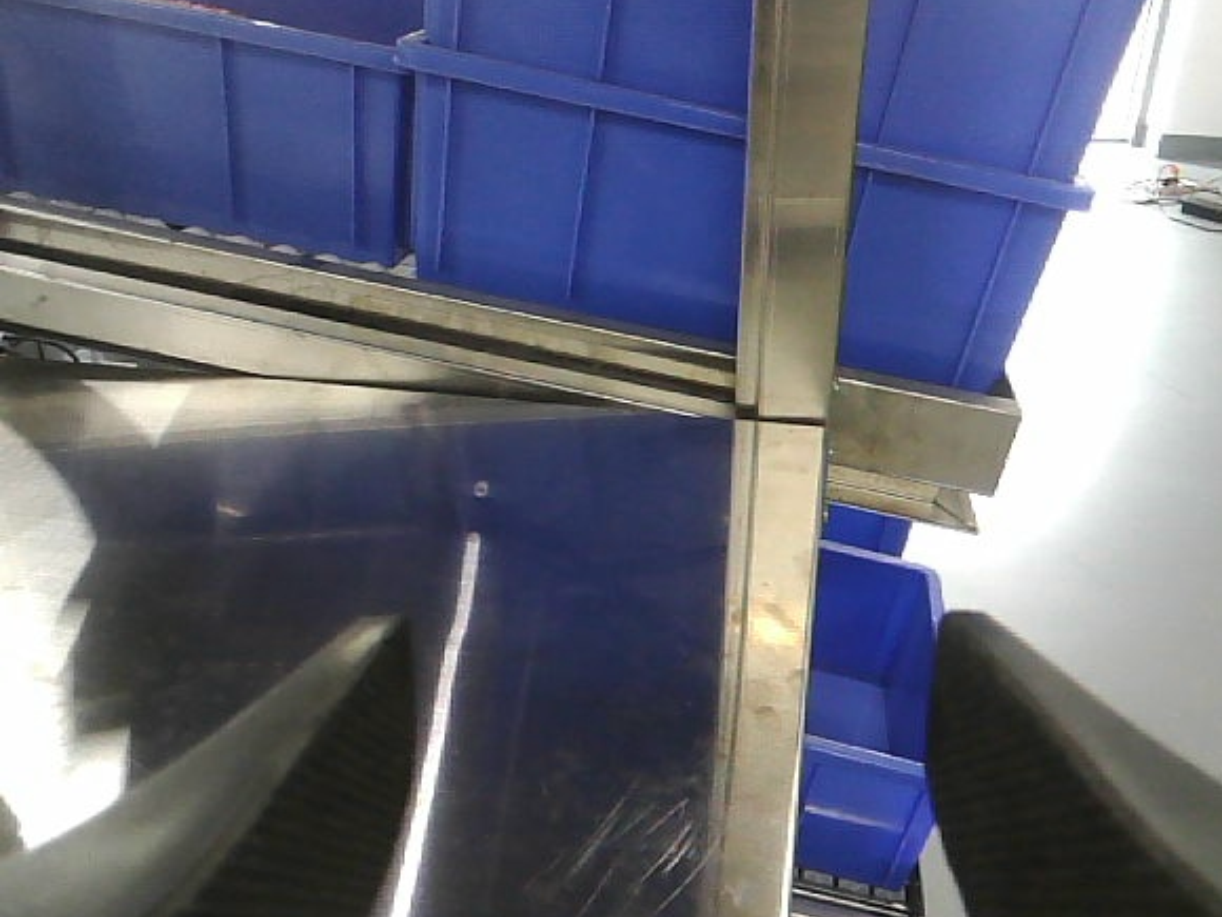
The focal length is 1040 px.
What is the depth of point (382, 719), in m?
0.099
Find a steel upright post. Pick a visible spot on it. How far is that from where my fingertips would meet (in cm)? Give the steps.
Where the fingertips would meet: at (674, 690), depth ≈ 12.0 cm
Steel upright post: at (797, 190), depth ≈ 62.9 cm
Ahead = object depth − fingertip depth = 62.9 − 12.0 = 50.9 cm
Right of the fingertips ≈ 7.5 cm
Down from the fingertips ≈ -17.5 cm
Straight-line distance = √(ahead² + right² + down²) = √(50.9² + 7.5² + (-17.5)²) = 54.3 cm
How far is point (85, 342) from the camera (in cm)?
77.0
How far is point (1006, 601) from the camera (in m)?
1.980
